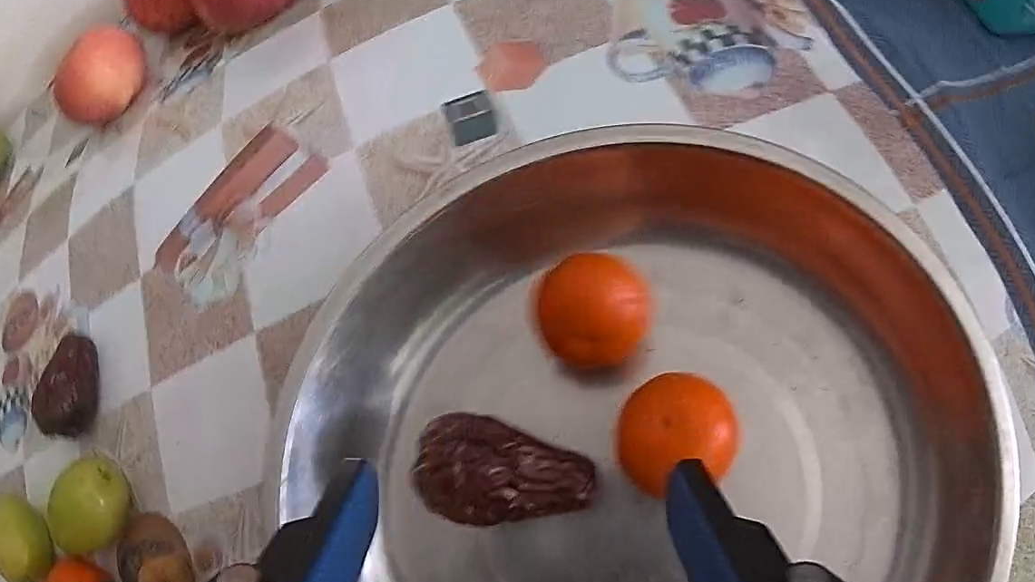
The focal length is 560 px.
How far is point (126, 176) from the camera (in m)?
0.252
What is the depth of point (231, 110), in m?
0.246
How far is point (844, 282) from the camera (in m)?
0.158
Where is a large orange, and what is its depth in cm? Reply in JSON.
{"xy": [674, 417], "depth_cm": 14.0}
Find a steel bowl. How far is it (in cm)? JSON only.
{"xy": [855, 363], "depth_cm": 15.7}
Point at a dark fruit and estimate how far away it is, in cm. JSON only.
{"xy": [64, 397], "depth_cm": 19.4}
